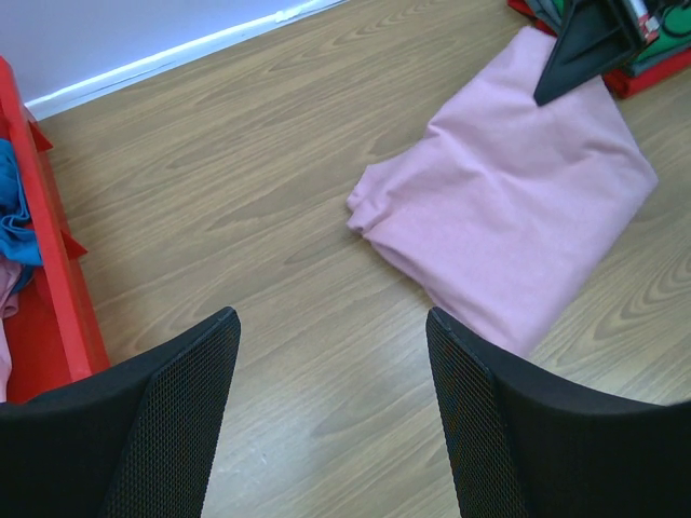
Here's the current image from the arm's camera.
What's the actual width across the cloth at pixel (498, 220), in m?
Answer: 0.238 m
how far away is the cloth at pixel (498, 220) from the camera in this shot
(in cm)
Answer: 38.8 cm
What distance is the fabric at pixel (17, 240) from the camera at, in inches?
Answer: 14.0 in
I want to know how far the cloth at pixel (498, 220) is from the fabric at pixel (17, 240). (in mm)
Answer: 421 mm
